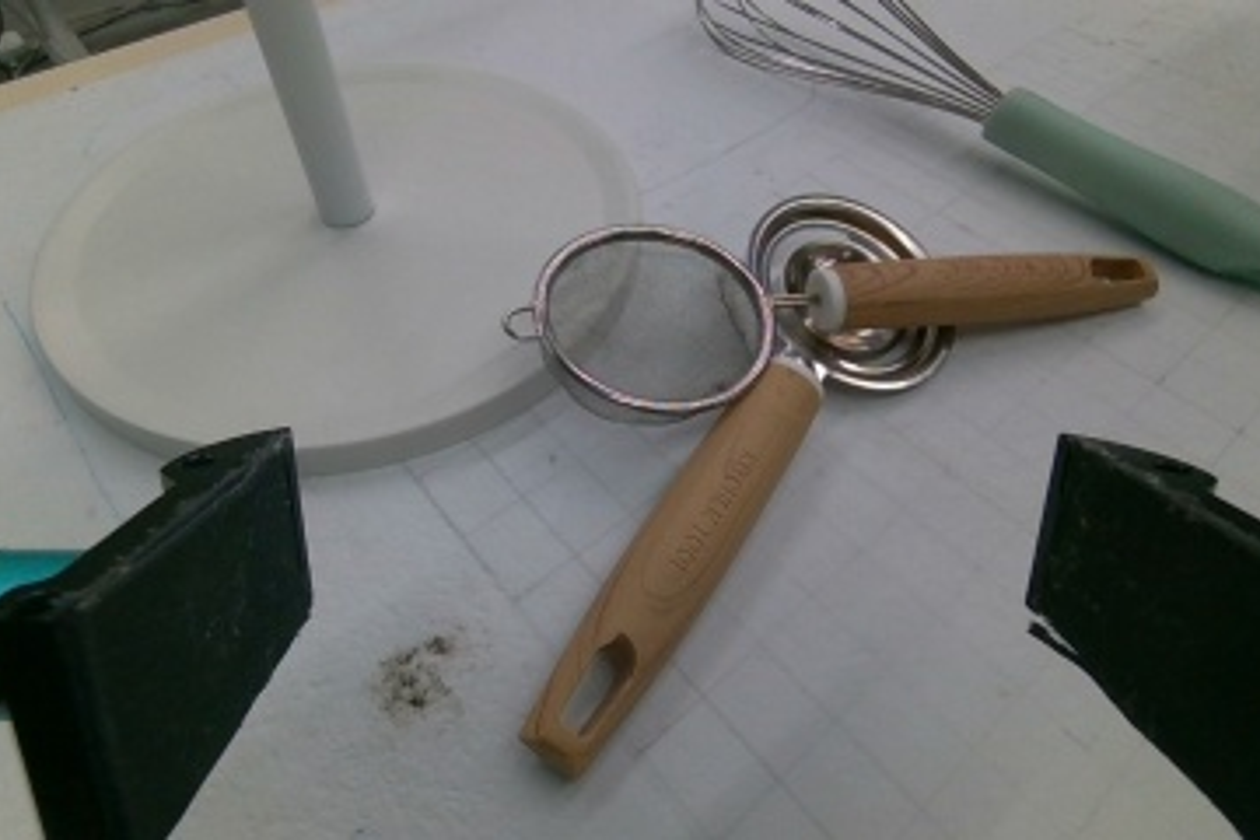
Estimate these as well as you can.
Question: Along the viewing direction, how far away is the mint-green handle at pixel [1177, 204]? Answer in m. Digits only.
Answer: 0.261

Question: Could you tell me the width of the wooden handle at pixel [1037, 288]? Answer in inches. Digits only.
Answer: 0.8

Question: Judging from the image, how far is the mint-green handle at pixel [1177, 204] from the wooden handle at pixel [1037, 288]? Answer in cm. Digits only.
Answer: 7.7

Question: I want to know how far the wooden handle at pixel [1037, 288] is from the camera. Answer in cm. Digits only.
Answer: 23.5

